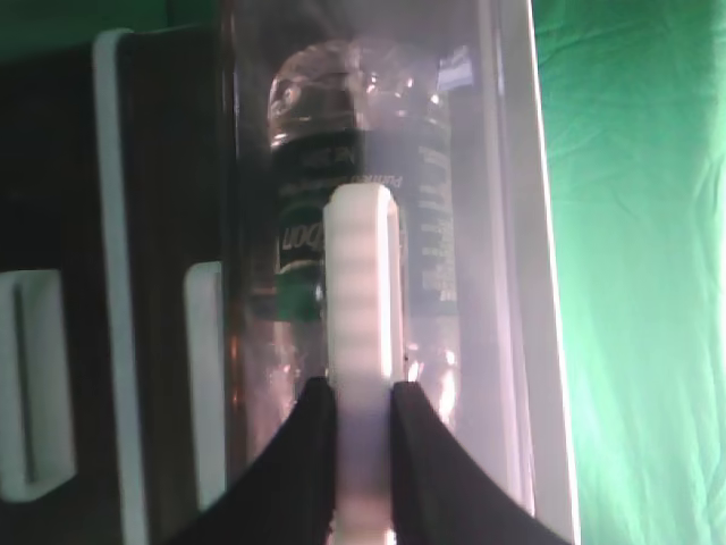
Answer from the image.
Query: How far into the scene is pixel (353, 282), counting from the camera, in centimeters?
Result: 10.6
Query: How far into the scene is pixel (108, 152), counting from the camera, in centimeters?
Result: 28.1
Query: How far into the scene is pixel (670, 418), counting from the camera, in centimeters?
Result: 42.2
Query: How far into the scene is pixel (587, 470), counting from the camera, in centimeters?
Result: 43.8
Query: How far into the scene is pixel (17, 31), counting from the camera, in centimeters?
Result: 35.5
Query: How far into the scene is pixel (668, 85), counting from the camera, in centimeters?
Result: 43.0
